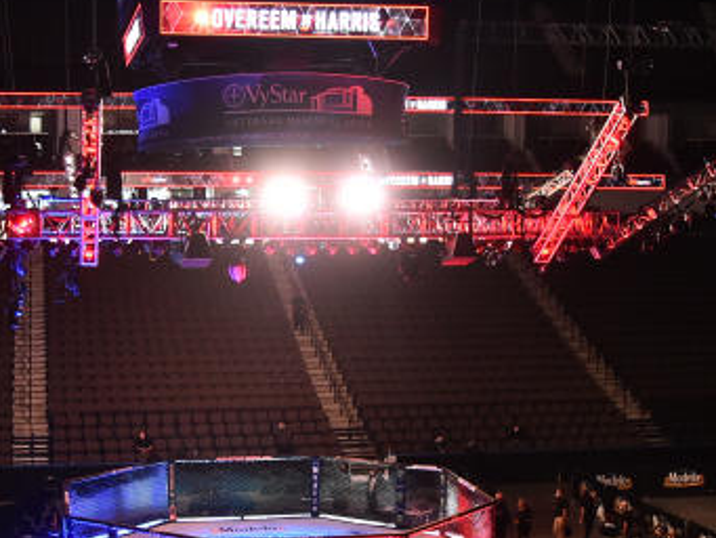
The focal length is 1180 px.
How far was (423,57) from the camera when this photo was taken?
14336mm

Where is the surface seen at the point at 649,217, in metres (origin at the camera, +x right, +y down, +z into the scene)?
(5.01, -0.86, 20.96)

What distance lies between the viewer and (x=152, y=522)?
2232cm

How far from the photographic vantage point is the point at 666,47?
40.1m

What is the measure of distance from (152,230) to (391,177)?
36.6 ft

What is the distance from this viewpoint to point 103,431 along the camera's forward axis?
1117 inches

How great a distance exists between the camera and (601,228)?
22.0m

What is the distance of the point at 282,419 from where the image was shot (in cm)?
2959

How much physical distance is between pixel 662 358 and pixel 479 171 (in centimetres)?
855

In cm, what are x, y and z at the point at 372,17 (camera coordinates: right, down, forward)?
(15, -281, 1356)

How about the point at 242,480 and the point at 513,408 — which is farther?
the point at 513,408

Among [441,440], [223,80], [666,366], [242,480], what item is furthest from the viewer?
[666,366]

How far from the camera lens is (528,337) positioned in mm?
34271

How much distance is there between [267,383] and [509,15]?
58.0 feet

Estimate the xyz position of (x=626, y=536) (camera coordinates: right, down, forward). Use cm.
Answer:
(516, 517, 2286)

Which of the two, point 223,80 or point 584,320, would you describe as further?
point 584,320

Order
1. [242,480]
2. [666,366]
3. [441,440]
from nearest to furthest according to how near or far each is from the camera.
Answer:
[242,480] → [441,440] → [666,366]

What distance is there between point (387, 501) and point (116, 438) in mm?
8475

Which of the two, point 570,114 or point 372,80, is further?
point 570,114

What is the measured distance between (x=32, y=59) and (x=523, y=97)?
15.3 metres

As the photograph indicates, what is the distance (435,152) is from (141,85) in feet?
85.0

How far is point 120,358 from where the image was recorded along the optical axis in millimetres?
31210

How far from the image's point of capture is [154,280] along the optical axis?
35072 mm
